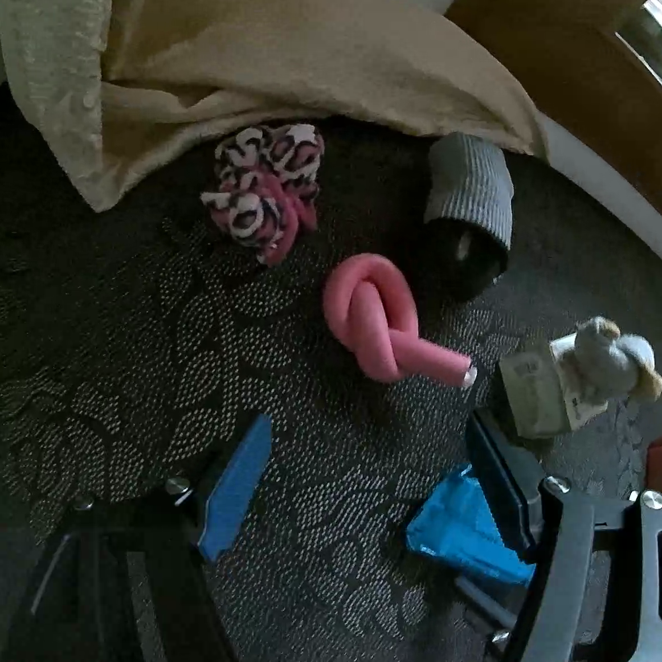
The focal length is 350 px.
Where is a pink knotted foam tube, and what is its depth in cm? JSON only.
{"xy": [374, 315], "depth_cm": 15.7}
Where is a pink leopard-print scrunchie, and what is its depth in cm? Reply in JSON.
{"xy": [266, 189], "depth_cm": 14.6}
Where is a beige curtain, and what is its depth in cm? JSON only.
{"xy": [249, 36], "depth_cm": 13.7}
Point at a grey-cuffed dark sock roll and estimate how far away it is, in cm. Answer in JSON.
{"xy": [468, 212], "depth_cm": 16.4}
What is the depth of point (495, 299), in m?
0.217
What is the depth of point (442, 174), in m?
0.184
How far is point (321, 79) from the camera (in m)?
0.168
